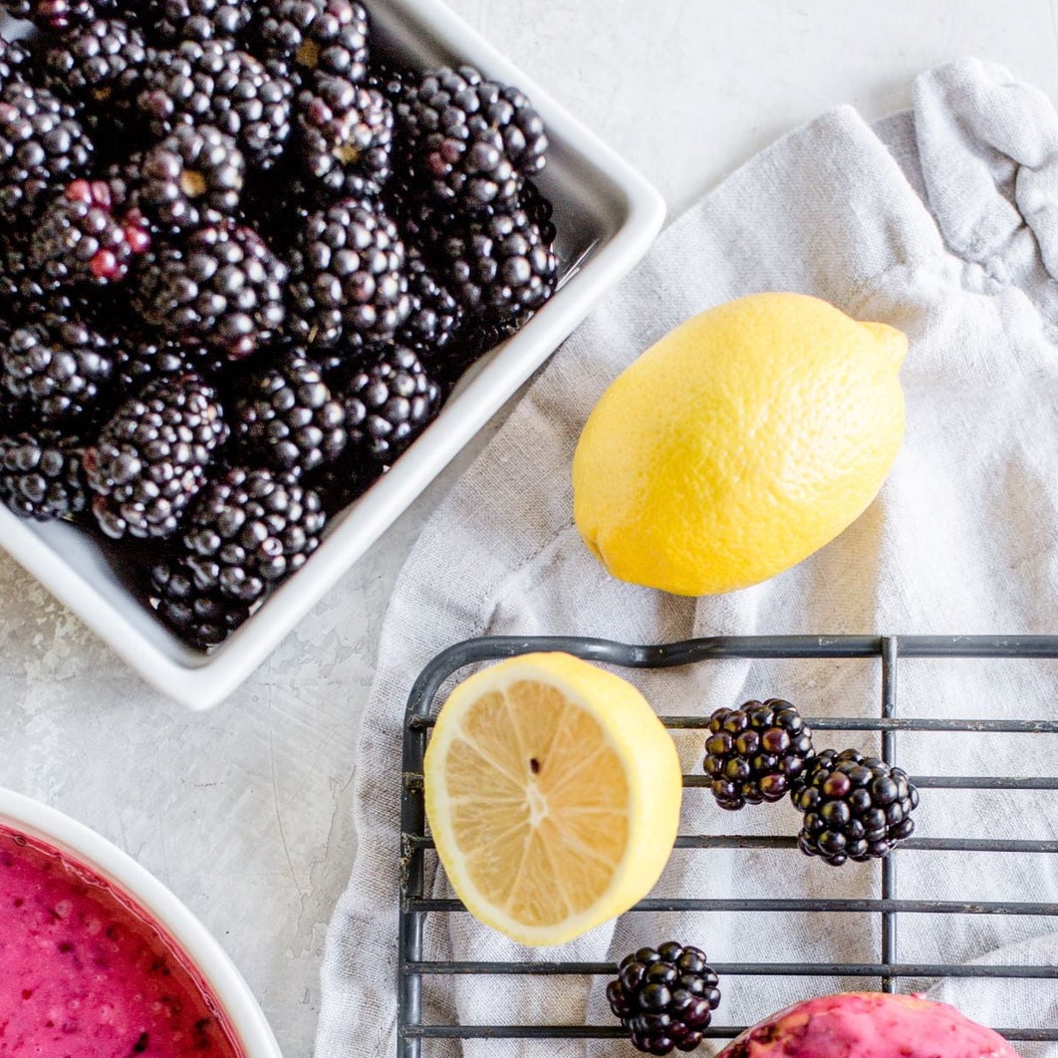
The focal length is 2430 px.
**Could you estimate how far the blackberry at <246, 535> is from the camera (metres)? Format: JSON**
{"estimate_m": 0.465}

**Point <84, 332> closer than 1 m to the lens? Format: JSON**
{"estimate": true}

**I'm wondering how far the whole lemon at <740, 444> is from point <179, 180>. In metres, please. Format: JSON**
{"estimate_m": 0.116}

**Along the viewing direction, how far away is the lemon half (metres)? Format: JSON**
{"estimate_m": 0.478}

